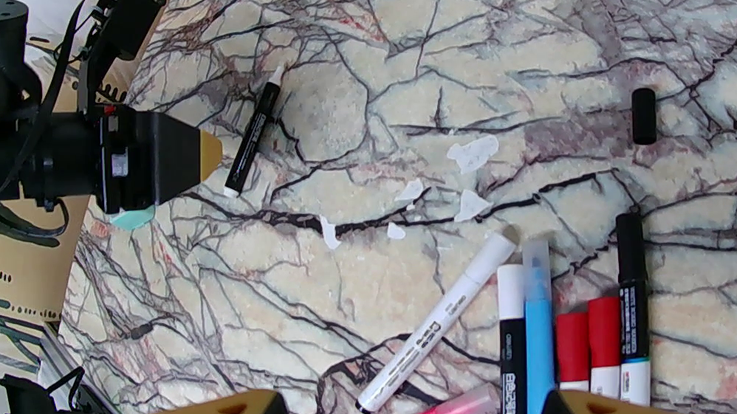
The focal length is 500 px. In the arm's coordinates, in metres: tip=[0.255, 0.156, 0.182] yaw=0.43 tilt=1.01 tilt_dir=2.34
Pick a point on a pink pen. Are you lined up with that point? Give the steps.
Pink pen: pixel (477, 402)
Going straight down, the gripper lands at: (583, 355)
Offset right in the image ≈ -0.061 m
Offset up in the image ≈ -0.023 m
Image right, in the arm's axes = (cos(yaw), sin(yaw)) = (cos(0.43), sin(0.43)) = (0.909, 0.417)
Image up, in the arm's axes = (-sin(yaw), cos(yaw)) = (-0.417, 0.909)
Move = offset right × image right + offset up × image up = -0.061 × (0.909, 0.417) + (-0.023) × (-0.417, 0.909) = (-0.046, -0.046) m
Target = tip + move = (0.255, 0.156) + (-0.046, -0.046) = (0.209, 0.110) m
Length of the move = √((-0.046)² + (-0.046)²) = 0.065 m
Lined up (within 0.02 m)? 0.065 ≥ 0.02, so no
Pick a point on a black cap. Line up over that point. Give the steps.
Black cap: pixel (631, 252)
Going straight down, the gripper lands at: (583, 355)
Offset right in the image ≈ 0.030 m
Offset up in the image ≈ 0.052 m
Image right, in the arm's axes = (cos(yaw), sin(yaw)) = (cos(0.43), sin(0.43)) = (0.909, 0.417)
Image up, in the arm's axes = (-sin(yaw), cos(yaw)) = (-0.417, 0.909)
Move = offset right × image right + offset up × image up = 0.030 × (0.909, 0.417) + 0.052 × (-0.417, 0.909) = (0.006, 0.060) m
Target = tip + move = (0.255, 0.156) + (0.006, 0.060) = (0.261, 0.216) m
Length of the move = √(0.006² + 0.060²) = 0.060 m
Lined up to begin with (within 0.02 m)? 0.060 ≥ 0.02, so no
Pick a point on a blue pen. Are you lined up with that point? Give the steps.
Blue pen: pixel (540, 339)
Going straight down, the gripper lands at: (583, 355)
Offset right in the image ≈ -0.023 m
Offset up in the image ≈ 0.012 m
Image right, in the arm's axes = (cos(yaw), sin(yaw)) = (cos(0.43), sin(0.43)) = (0.909, 0.417)
Image up, in the arm's axes = (-sin(yaw), cos(yaw)) = (-0.417, 0.909)
Move = offset right × image right + offset up × image up = -0.023 × (0.909, 0.417) + 0.012 × (-0.417, 0.909) = (-0.026, 0.001) m
Target = tip + move = (0.255, 0.156) + (-0.026, 0.001) = (0.229, 0.157) m
Length of the move = √((-0.026)² + 0.001²) = 0.026 m
Lined up (within 0.02 m)? 0.026 ≥ 0.02, so no
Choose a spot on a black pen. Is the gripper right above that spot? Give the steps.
Black pen: pixel (234, 184)
Going straight down, the gripper lands at: (583, 355)
Offset right in the image ≈ -0.287 m
Offset up in the image ≈ 0.149 m
Image right, in the arm's axes = (cos(yaw), sin(yaw)) = (cos(0.43), sin(0.43)) = (0.909, 0.417)
Image up, in the arm's axes = (-sin(yaw), cos(yaw)) = (-0.417, 0.909)
Move = offset right × image right + offset up × image up = -0.287 × (0.909, 0.417) + 0.149 × (-0.417, 0.909) = (-0.323, 0.016) m
Target = tip + move = (0.255, 0.156) + (-0.323, 0.016) = (-0.068, 0.172) m
Length of the move = √((-0.323)² + 0.016²) = 0.323 m
Lined up (within 0.02 m)? 0.323 ≥ 0.02, so no
